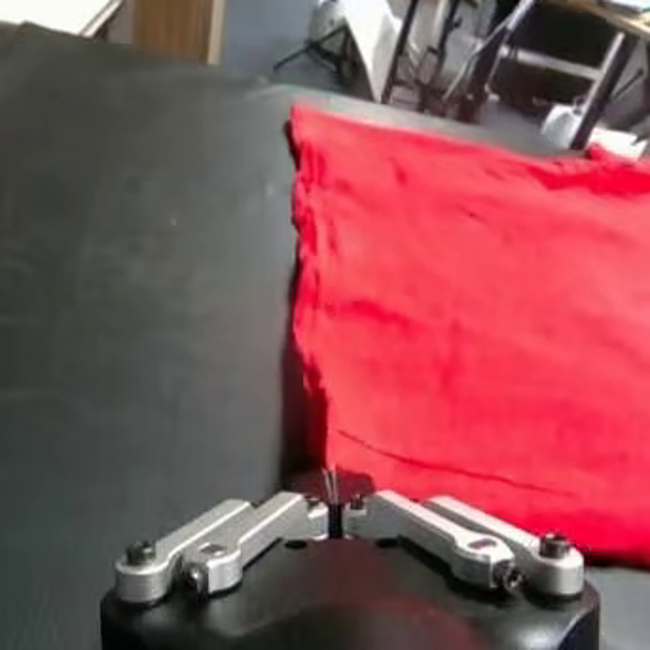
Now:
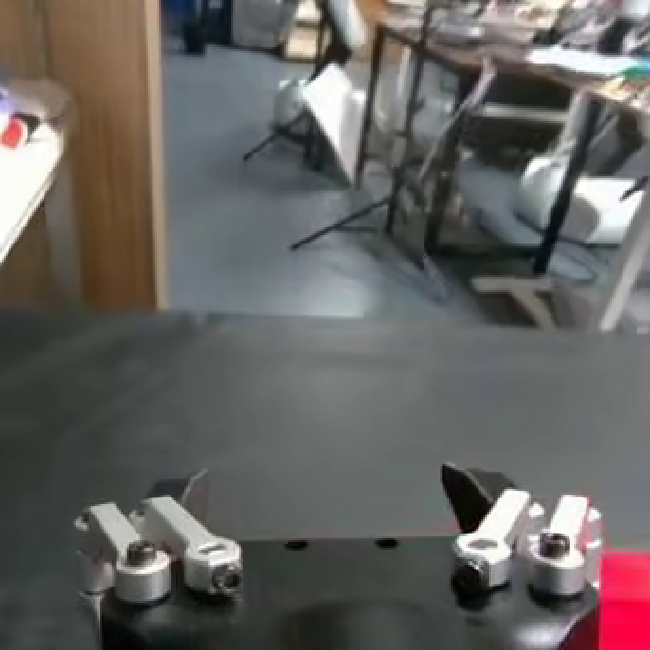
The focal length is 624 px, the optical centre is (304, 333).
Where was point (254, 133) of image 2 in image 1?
[288, 44]
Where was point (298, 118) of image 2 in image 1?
[333, 33]
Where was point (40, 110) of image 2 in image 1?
out of view
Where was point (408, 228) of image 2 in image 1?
hidden
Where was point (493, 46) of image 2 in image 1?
out of view
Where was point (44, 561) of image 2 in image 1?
[150, 169]
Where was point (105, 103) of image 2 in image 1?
out of view
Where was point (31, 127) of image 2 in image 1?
out of view
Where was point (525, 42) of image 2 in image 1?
out of view
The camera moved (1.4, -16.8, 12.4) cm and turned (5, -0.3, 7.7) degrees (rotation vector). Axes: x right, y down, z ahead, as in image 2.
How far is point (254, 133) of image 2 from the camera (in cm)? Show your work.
Same point in image 1: (288, 44)
Lens distortion: small
With the camera's turn undone = (288, 44) rotated by (-5, 0.3, -7.7) degrees = (258, 112)
Parallax in y = 112 - 133 = -21 px
Pixels from centre = 112 - 333 = -221 px
Depth = (focal length × move down - pixels from centre × move ahead) / parallax = (624 × (-16.8) - (-221) × 12.4) / (-21) = (-10483.2 - (-2740.4)) / (-21) = -7742.8 / (-21) = 368.7 cm
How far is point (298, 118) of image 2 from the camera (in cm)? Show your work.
Same point in image 1: (333, 33)
Lens distortion: small
With the camera's turn undone = (333, 33) rotated by (-5, 0.3, -7.7) degrees = (300, 96)
Parallax in y = 96 - 118 = -22 px
Pixels from centre = 96 - 333 = -237 px
Depth = (focal length × move down - pixels from centre × move ahead) / parallax = (624 × (-16.8) - (-237) × 12.4) / (-22) = (-10483.2 - (-2938.8)) / (-22) = -7544.4 / (-22) = 342.9 cm
